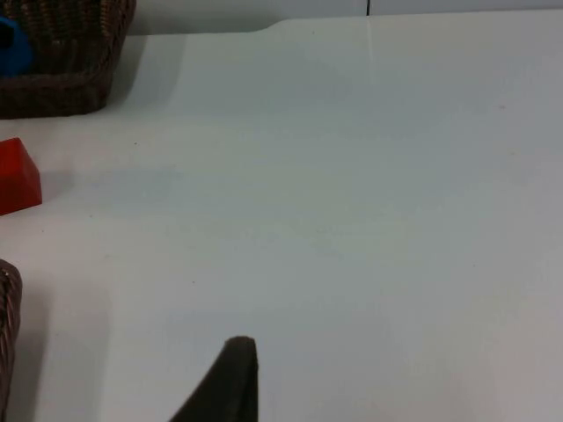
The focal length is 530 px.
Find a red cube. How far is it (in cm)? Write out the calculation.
Position in the image: (15, 175)
Edges: (21, 140), (21, 209)
Size in the image = 209 - 140 = 69 px
Physical size ≈ 6.8 cm
Distance = focal length · physical size / size in the image = 530 · 6.8 / 69 = 52.2 cm
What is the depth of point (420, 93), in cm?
61.8
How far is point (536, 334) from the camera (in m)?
0.42
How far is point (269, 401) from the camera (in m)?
0.40
